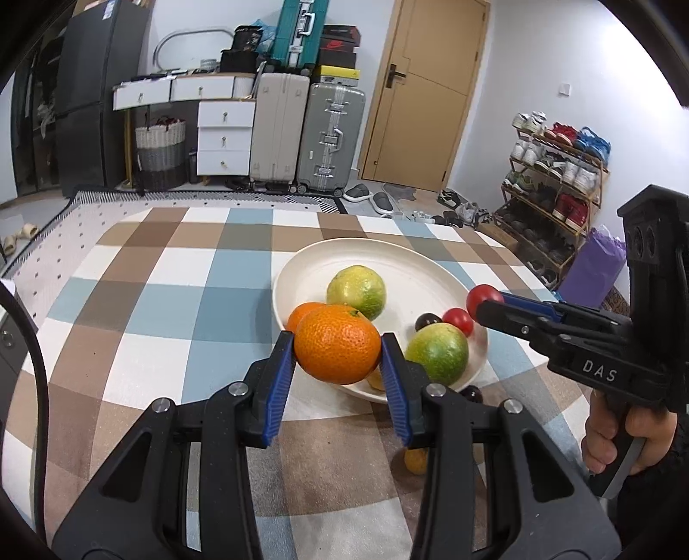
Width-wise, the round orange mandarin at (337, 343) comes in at 3.8 cm.
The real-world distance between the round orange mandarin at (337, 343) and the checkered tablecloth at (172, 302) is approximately 17.8 cm.
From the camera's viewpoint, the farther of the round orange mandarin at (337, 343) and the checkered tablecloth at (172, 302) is the checkered tablecloth.
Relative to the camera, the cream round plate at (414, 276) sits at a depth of 29.2 cm.
